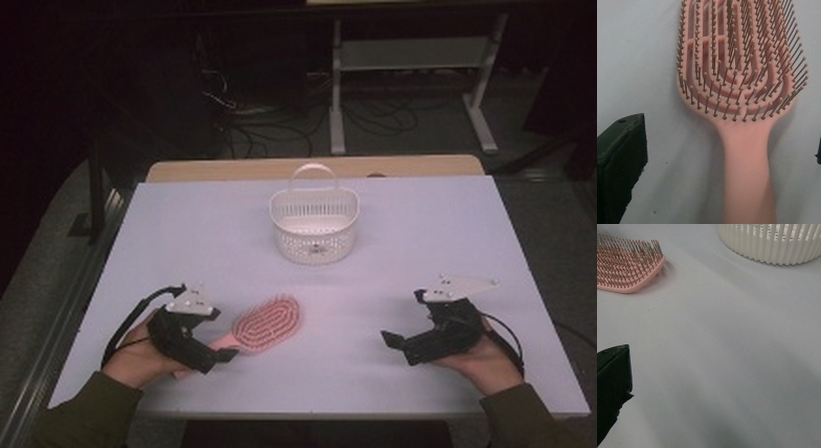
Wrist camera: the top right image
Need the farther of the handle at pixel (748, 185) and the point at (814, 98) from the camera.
point at (814, 98)
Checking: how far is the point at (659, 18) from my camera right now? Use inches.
6.4
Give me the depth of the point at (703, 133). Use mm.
135
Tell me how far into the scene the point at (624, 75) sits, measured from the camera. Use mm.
147
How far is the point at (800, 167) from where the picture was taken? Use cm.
12.9
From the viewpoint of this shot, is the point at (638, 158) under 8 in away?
yes
